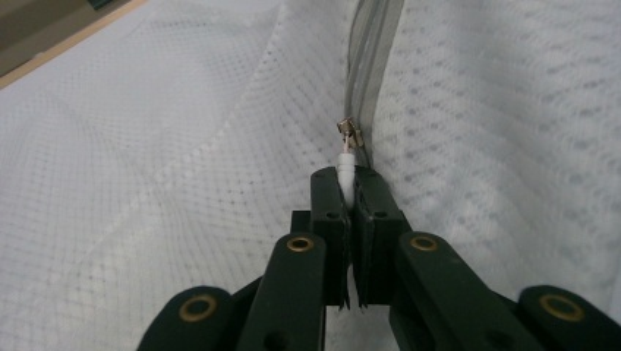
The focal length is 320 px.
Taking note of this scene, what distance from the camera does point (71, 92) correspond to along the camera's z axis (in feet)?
0.882

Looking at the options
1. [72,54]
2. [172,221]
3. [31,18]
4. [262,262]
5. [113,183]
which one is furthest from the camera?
[31,18]

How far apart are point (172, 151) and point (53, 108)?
0.475 feet

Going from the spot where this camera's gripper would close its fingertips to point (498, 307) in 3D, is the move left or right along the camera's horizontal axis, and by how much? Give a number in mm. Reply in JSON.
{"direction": "right", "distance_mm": 19}

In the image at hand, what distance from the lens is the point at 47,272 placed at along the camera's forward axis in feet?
0.531

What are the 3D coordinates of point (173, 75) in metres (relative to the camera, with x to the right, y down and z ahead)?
(-0.108, -0.079, 0.249)

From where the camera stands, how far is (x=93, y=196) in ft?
0.616

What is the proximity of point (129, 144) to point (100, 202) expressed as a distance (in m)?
0.045

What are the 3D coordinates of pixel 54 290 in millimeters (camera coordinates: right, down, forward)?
(-126, 56, 155)

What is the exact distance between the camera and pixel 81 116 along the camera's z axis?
9.57 inches

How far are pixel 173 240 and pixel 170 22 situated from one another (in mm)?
246

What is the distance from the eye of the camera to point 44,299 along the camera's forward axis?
0.153m

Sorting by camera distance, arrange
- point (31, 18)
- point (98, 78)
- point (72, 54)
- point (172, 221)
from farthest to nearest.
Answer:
point (31, 18) → point (72, 54) → point (98, 78) → point (172, 221)

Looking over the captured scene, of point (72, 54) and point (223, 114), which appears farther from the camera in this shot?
point (72, 54)

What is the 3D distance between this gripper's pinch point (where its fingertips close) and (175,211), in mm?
99

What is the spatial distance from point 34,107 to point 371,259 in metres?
0.323

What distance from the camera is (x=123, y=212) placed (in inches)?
6.88

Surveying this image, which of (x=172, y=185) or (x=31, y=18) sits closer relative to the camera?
(x=172, y=185)

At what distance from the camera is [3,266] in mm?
170

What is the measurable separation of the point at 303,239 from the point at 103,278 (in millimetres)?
135

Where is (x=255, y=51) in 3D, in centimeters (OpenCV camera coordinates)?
(-4.2, -9.4, 24.0)

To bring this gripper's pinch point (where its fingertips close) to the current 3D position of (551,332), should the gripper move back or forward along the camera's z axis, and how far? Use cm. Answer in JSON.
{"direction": "back", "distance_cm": 6.7}

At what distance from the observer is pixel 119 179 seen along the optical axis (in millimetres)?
192

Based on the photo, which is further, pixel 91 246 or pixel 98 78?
pixel 98 78

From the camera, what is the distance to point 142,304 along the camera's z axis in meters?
0.141

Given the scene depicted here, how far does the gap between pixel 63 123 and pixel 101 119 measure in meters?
0.035

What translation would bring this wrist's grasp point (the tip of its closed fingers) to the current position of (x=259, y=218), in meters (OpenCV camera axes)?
(-0.034, 0.013, 0.040)
